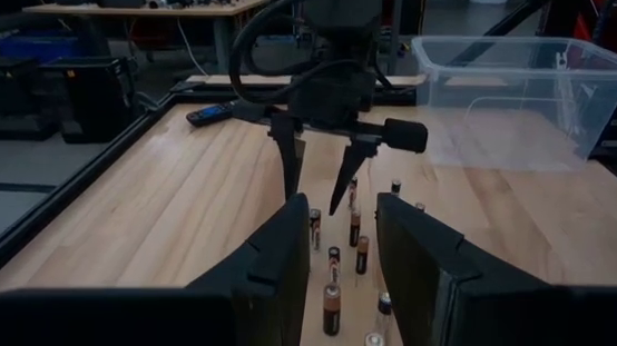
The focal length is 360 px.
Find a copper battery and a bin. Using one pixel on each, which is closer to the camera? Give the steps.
Copper battery: at (332, 290), depth ≈ 28.2 cm
Bin: at (516, 116), depth ≈ 46.9 cm
Comparison: 28.2 < 46.9
Answer: copper battery
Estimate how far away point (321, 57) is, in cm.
33.3
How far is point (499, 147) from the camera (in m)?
0.495
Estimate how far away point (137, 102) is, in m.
0.705
